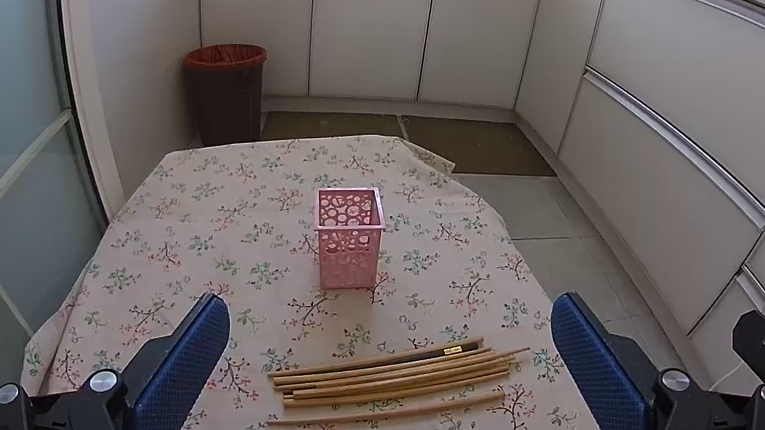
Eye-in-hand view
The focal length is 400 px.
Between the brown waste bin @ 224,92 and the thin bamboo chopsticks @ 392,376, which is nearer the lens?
The thin bamboo chopsticks.

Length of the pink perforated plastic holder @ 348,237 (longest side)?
123 millimetres.

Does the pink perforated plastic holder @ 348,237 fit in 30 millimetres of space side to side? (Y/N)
N.

